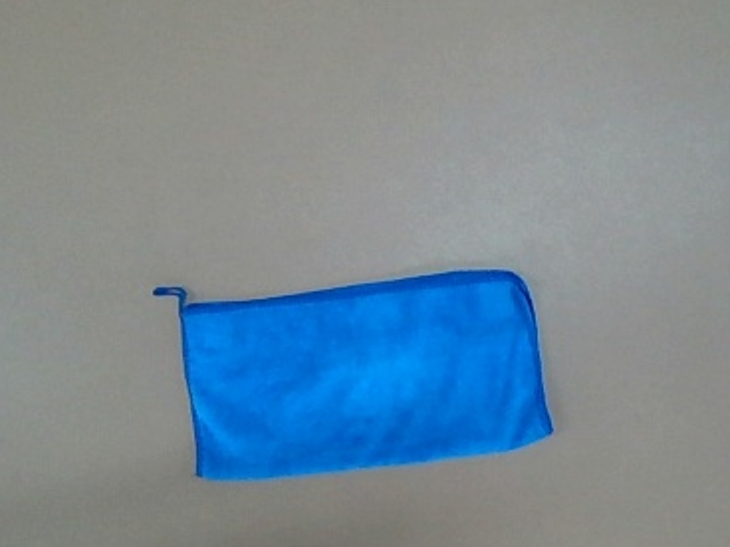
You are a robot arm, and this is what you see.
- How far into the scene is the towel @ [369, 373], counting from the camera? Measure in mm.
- 639 mm
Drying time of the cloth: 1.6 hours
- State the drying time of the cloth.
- 1.6 hours
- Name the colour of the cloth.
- The cloth is bright blue.
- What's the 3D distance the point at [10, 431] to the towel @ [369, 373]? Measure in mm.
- 307 mm
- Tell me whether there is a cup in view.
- No, there isn't.
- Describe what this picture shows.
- A blue cloth with a small loop at one corner lies on a plain greyish-beige surface.
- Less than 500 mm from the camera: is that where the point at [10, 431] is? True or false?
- false
